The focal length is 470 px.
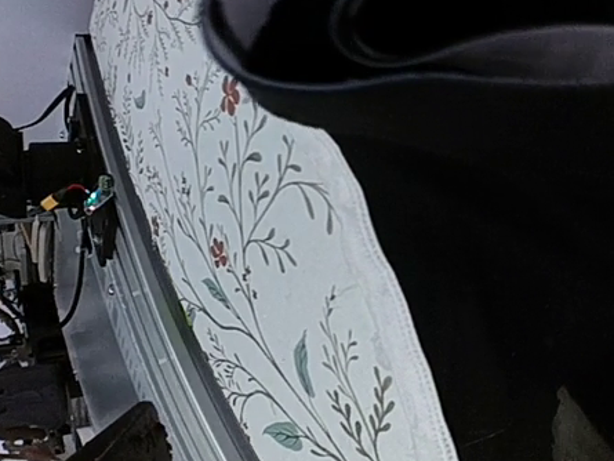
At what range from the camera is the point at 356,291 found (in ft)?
0.514

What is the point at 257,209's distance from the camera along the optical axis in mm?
201

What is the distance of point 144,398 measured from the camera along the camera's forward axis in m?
0.383

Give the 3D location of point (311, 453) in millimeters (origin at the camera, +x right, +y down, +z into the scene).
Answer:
(0, 98, 191)

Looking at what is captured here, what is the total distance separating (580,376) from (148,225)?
29.1 centimetres

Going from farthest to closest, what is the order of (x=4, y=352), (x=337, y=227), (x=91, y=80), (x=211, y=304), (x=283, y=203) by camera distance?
(x=4, y=352) > (x=91, y=80) > (x=211, y=304) > (x=283, y=203) > (x=337, y=227)

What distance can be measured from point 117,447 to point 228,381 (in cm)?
16.9

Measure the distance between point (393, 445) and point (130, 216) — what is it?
0.278 m

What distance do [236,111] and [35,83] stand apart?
1.679 ft

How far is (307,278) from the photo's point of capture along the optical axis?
0.178 meters

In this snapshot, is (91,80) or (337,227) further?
(91,80)

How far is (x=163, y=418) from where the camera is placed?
342mm

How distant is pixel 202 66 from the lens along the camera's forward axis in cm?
23.4

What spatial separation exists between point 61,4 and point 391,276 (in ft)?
1.861

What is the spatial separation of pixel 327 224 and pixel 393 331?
44 millimetres

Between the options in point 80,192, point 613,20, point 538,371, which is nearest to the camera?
point 613,20

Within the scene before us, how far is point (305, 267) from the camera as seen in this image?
17.8cm

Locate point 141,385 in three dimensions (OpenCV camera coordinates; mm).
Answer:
(-145, 136, 381)

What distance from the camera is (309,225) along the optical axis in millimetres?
173

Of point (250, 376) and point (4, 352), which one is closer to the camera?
point (250, 376)

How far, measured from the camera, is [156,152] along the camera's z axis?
29.5cm

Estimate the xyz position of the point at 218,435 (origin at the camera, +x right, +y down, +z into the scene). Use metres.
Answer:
(-0.056, 0.125, 0.268)

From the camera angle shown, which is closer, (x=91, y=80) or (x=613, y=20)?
(x=613, y=20)
